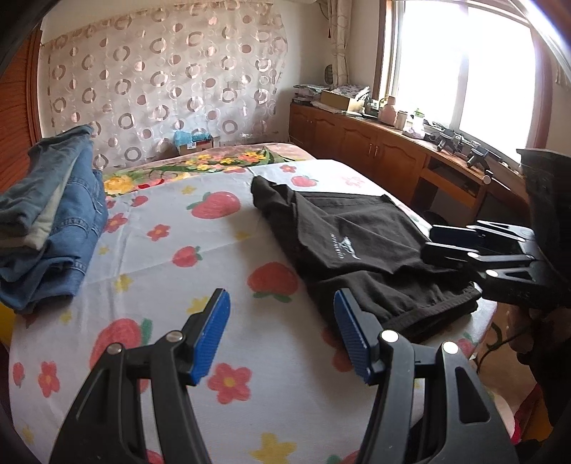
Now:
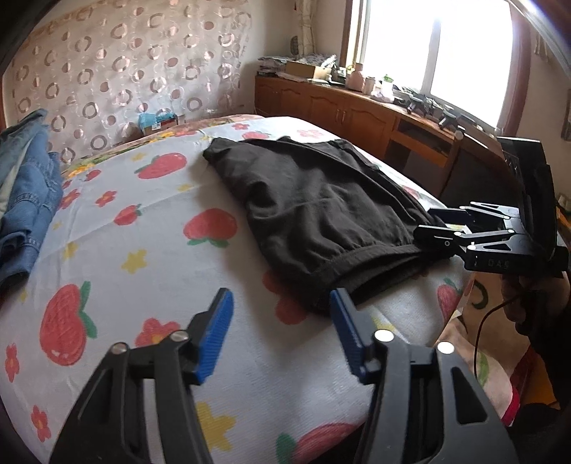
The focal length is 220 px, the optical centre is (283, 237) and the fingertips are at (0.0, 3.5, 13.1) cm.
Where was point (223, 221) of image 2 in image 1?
[284, 277]
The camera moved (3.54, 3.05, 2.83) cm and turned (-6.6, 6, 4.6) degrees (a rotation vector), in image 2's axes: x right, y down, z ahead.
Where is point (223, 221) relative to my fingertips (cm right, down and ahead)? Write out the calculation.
In image 1: (284, 277)
Lens distortion: small
Corrected for the turn = (284, 277) rotated by (6.6, -6, -4.6) degrees = (263, 252)
Shift in x = 263 - 223 = 40 px
Pixels from centre = 263 - 283 = -20 px
Depth = (focal length * move right - pixels from centre * move ahead) / shift = (220 * 3.54 - (-20) * 2.83) / 40 = (778.8 - (-56.6)) / 40 = 835.4 / 40 = 20.9 cm
Right of the camera: about -5.9 cm
Down from the camera: about -1.5 cm
Offset = (right, down, depth) - fingertips = (-5.9, -1.5, 20.9) - (0.0, 3.5, 13.1) = (-5.9, -5.0, 7.8) cm
Between the fingers? no
